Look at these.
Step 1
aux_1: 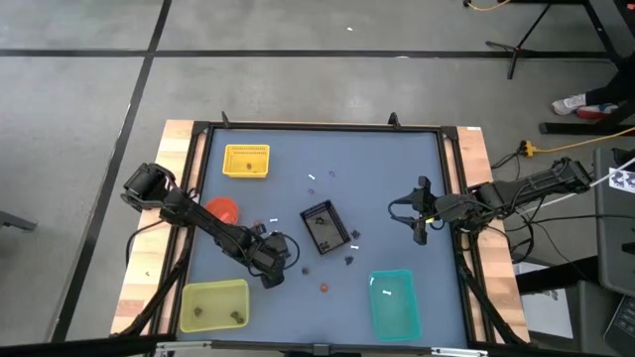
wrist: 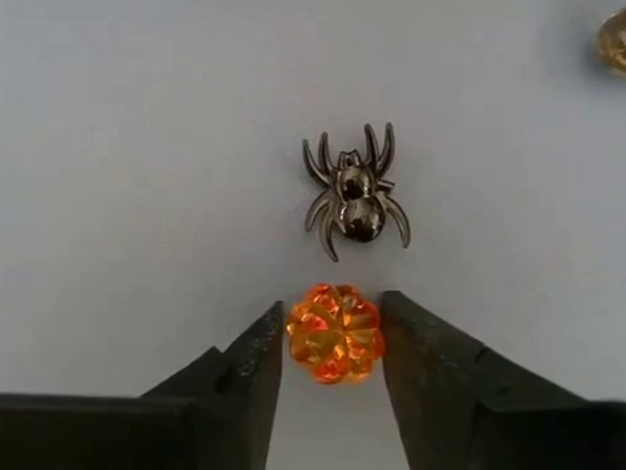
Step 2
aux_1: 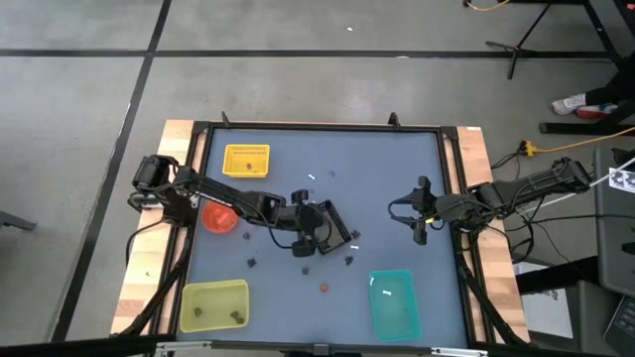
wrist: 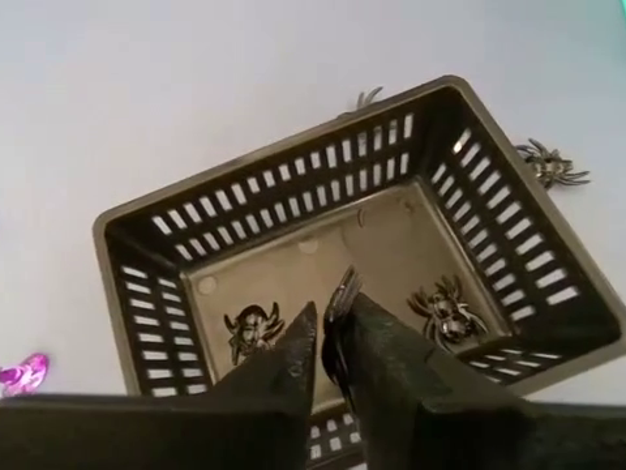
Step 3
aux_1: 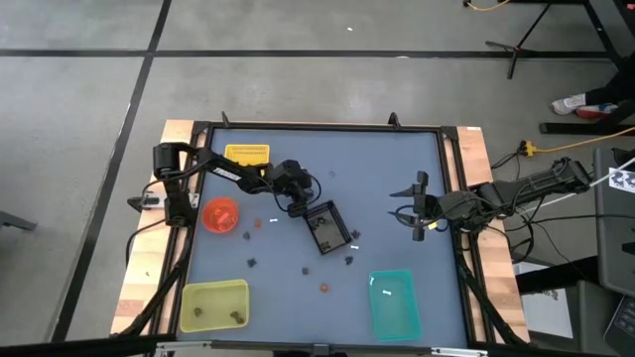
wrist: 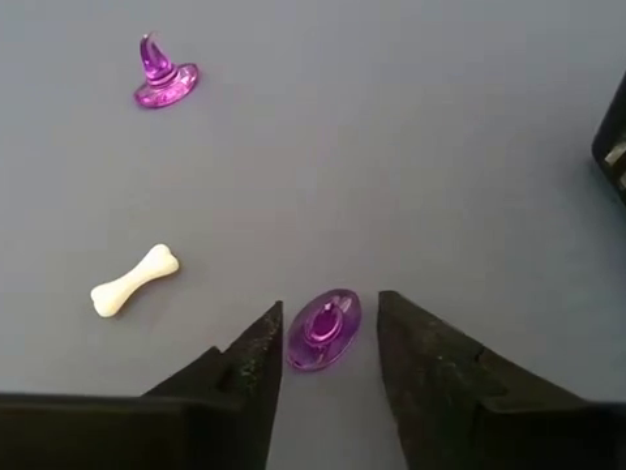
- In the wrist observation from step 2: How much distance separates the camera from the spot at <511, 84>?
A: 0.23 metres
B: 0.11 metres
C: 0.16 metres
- A
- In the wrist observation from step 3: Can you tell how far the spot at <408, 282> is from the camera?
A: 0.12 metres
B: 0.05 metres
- A
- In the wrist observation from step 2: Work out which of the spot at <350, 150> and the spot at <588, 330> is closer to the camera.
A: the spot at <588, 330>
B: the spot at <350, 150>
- A
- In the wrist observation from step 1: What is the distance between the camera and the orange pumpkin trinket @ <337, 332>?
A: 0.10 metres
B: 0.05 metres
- A
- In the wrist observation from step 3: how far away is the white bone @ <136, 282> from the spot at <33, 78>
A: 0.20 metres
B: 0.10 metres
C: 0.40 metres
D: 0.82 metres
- B
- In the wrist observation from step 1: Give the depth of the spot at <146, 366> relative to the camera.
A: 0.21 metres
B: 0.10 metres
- B
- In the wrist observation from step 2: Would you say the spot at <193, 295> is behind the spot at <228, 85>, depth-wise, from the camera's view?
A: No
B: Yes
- A
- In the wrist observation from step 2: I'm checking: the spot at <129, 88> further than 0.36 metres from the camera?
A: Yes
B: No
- B
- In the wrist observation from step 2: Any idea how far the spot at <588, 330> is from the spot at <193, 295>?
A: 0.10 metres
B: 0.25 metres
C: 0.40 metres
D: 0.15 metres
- D
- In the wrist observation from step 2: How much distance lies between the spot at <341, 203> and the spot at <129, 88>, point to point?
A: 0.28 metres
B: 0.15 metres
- B
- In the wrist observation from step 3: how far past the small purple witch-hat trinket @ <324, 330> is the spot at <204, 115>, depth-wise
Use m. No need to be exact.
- 0.03 metres.
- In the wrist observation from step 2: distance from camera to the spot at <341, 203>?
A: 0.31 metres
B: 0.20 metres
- B
